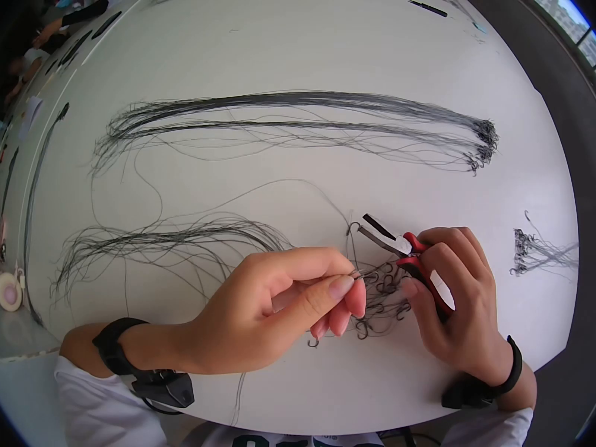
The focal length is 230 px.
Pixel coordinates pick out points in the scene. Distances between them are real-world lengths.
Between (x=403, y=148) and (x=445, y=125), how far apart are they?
0.077 metres

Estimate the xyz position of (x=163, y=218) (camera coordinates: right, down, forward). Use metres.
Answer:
(-0.131, -0.005, 0.197)

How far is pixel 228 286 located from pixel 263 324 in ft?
0.089

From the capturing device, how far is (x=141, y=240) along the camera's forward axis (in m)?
0.195

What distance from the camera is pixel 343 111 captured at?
0.695 ft

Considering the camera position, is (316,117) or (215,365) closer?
(215,365)

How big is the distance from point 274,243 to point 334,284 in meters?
0.083

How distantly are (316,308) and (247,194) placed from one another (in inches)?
4.82

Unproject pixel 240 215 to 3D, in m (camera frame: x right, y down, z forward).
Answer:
(-0.050, -0.007, 0.196)

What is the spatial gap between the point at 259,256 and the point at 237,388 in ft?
0.513

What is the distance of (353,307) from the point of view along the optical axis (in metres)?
0.117

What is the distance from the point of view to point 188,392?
14.5cm

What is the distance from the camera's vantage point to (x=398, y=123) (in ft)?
0.687

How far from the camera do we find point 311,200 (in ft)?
0.644

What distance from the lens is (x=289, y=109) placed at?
213mm

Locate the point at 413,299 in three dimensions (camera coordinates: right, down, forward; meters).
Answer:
(0.080, 0.053, 0.138)

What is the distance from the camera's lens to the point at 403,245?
151 mm

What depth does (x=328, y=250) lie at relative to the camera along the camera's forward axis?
0.405 feet

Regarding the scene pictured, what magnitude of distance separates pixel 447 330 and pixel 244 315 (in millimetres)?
138
